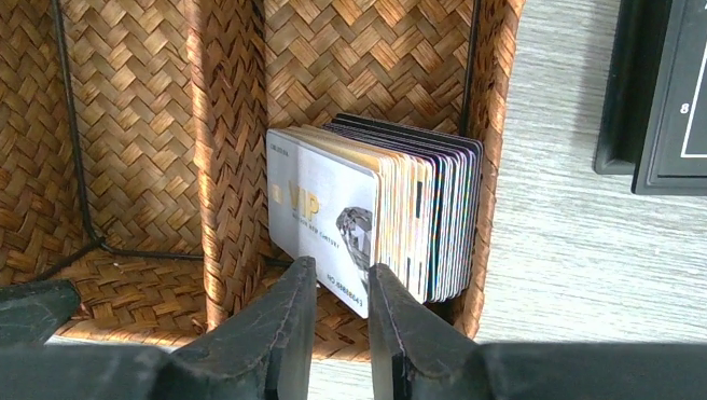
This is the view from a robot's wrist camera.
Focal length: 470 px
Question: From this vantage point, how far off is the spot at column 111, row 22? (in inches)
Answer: That's 8.4 inches.

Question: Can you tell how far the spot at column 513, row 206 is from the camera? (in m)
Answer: The spot at column 513, row 206 sits about 0.227 meters away.

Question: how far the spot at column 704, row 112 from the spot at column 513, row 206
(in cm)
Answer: Roughly 8.3 centimeters in a straight line.

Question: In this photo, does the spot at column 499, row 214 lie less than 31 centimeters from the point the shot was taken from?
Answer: yes

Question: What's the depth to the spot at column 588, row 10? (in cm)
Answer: That's 20.1 centimeters.

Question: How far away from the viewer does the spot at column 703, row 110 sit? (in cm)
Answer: Approximately 17.4 centimeters.

